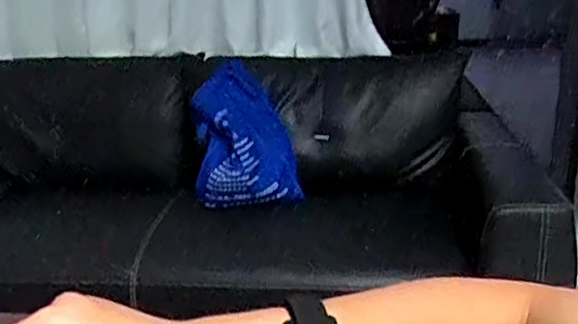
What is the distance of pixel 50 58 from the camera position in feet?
7.415

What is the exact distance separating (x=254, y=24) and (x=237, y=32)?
67 mm

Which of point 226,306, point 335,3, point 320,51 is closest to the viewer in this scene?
point 226,306

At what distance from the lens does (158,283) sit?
5.249 ft

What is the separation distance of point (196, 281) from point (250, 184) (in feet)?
0.975

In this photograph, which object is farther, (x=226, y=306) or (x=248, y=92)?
(x=248, y=92)

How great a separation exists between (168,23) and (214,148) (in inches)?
20.43

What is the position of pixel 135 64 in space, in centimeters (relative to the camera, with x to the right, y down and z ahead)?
(-53.2, -34.0, 213.7)

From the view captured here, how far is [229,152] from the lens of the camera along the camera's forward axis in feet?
5.688

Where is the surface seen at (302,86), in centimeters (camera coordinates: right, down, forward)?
(4.5, -25.3, 206.2)

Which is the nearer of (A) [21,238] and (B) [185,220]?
(B) [185,220]

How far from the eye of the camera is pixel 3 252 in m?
2.079

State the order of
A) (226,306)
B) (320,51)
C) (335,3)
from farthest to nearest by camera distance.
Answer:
1. (320,51)
2. (335,3)
3. (226,306)

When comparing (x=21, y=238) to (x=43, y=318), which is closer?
(x=43, y=318)

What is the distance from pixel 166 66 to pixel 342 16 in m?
0.604

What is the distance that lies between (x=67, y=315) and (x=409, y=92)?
1.785 metres

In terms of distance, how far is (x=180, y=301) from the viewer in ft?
5.291

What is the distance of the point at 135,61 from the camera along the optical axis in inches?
83.95

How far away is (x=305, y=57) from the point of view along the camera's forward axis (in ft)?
6.452

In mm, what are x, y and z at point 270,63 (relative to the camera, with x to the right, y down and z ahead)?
(-60, -319, 1985)

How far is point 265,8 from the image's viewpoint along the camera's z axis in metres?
1.854

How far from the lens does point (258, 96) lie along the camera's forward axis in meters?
1.942

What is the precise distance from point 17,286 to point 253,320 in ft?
6.473
